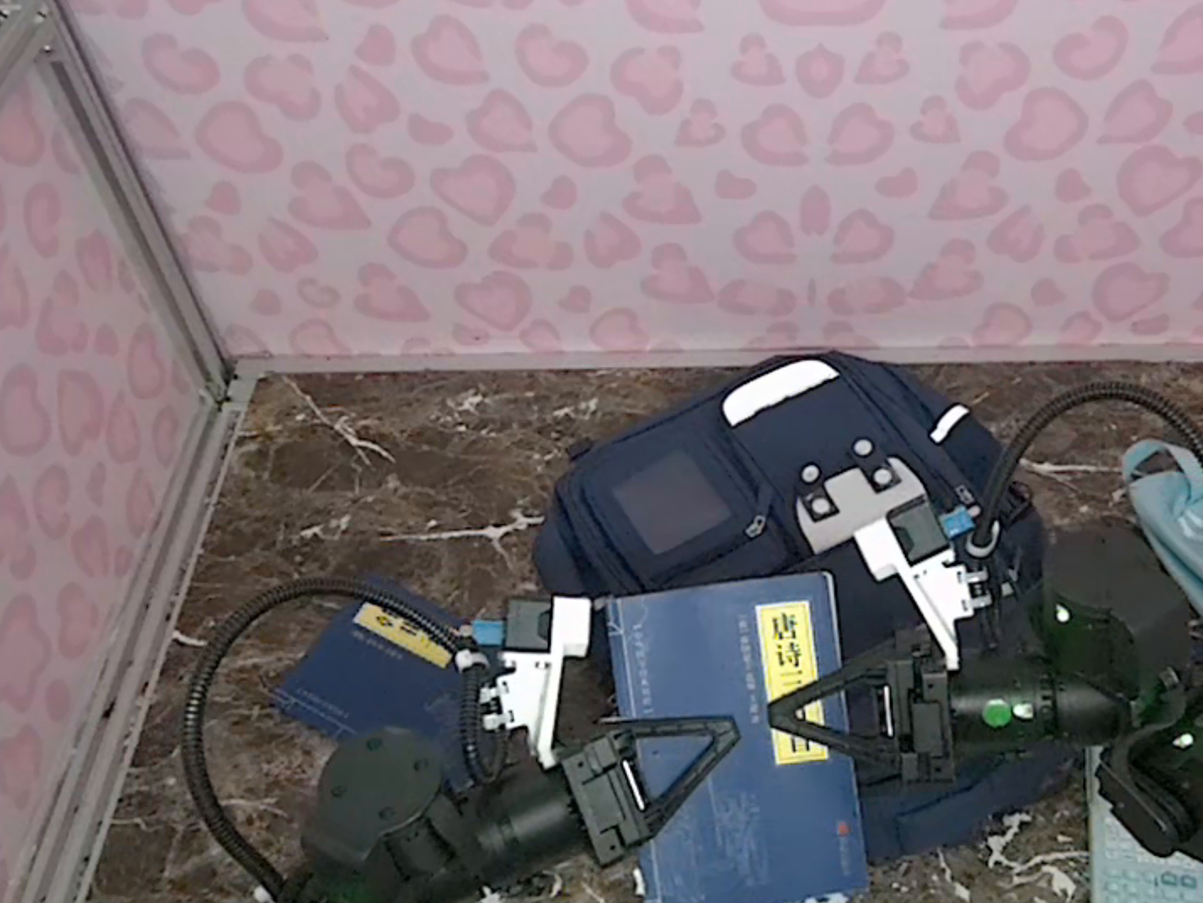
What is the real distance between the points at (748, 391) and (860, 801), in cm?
47.8
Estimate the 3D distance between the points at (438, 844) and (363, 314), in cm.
74.3
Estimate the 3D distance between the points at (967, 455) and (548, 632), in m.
0.527
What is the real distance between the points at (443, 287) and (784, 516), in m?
0.414
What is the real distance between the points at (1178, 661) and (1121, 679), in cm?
3.1
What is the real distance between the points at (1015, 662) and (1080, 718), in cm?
4.4
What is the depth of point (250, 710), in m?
0.995
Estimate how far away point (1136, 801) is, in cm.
62.7
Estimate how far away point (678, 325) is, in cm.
123.6
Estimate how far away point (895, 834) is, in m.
0.871
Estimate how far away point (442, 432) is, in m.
1.184
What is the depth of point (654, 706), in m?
0.699
